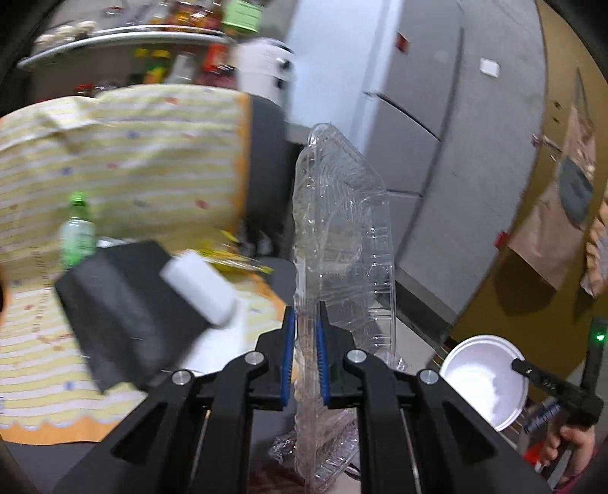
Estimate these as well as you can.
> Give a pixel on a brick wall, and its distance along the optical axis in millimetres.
This photo doesn't show any brick wall.
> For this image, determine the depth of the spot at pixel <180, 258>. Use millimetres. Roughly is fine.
From the lens, the spot at pixel <180, 258> is about 289 mm away.
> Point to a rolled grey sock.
I can't find the rolled grey sock in this picture.
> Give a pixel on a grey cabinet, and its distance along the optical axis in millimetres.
<418, 114>, 601 mm
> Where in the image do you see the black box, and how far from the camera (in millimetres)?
<125, 312>, 203 mm
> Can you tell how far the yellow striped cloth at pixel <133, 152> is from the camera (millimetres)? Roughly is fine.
From where the picture was taken, the yellow striped cloth at pixel <133, 152> is about 281 mm away.
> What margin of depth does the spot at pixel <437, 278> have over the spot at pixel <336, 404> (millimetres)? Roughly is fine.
Taking the spot at pixel <336, 404> as the reference, the spot at pixel <437, 278> is farther away by 939 mm.
